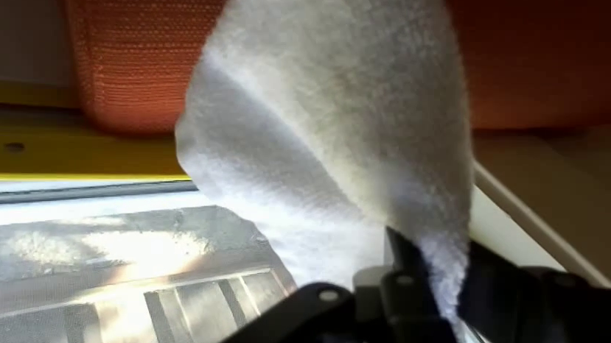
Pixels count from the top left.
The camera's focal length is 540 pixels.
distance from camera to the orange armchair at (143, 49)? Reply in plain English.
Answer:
That's 31.3 cm.
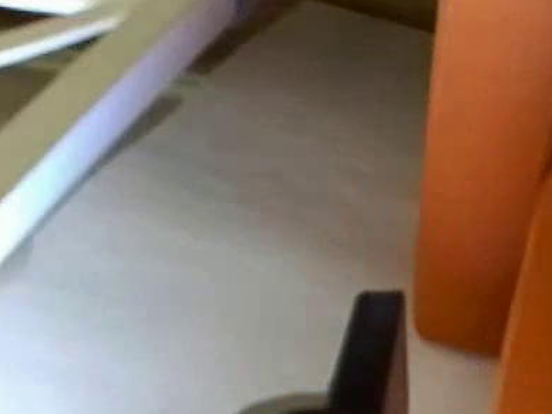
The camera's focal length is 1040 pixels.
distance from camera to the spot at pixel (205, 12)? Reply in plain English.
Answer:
That's 75.1 cm.
